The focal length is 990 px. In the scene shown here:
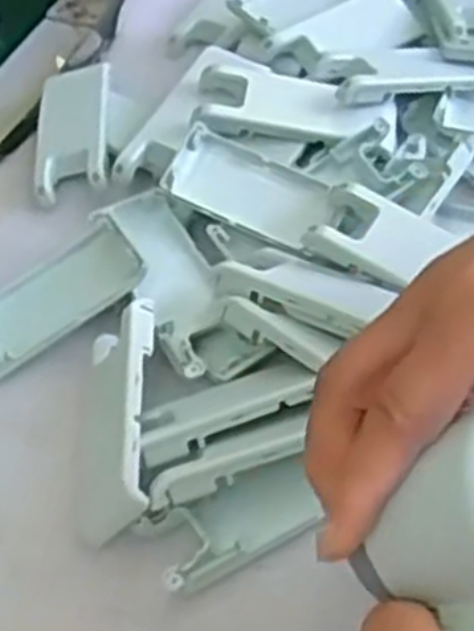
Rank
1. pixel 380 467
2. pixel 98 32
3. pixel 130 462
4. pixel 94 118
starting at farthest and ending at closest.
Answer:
1. pixel 98 32
2. pixel 94 118
3. pixel 130 462
4. pixel 380 467

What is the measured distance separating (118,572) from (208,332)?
0.379 feet

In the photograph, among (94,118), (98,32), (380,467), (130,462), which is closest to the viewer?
(380,467)

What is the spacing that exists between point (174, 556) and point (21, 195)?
0.226m

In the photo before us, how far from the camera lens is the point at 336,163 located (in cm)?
48.1

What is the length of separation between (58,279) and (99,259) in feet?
0.069

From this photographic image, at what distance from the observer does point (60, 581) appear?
0.378m

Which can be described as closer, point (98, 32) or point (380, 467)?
point (380, 467)

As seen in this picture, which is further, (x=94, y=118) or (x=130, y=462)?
(x=94, y=118)

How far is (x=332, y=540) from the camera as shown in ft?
0.911

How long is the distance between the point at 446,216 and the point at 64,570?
0.809 feet

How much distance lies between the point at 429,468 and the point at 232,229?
0.219m

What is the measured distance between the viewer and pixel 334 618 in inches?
14.05

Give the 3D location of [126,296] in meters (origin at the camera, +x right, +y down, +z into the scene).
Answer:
(-0.050, -0.008, 0.449)

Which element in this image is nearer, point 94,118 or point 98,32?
point 94,118

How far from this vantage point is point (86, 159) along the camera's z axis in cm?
51.8

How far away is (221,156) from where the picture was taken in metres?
0.481

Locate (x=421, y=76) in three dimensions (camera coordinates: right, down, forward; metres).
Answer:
(0.097, -0.126, 0.524)

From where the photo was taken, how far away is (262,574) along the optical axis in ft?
1.215

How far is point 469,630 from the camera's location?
0.914ft

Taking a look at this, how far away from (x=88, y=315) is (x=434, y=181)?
176 mm

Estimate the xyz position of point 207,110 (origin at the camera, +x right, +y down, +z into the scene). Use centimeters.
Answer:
(-1.5, -10.1, 49.6)

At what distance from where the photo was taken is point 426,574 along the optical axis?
28.1 centimetres
